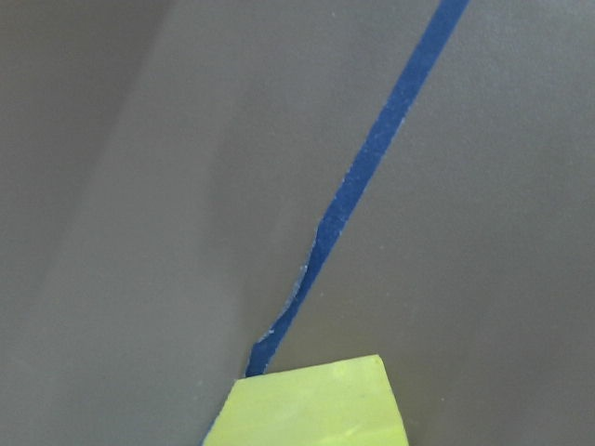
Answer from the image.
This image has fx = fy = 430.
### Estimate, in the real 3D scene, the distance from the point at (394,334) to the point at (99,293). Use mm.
133 mm.

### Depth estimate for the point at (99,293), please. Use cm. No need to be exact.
19 cm.

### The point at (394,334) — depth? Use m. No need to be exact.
0.18 m.

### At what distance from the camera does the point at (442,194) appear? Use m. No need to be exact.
0.18 m.

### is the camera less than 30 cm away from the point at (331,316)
Yes.

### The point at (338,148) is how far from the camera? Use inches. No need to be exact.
7 in.

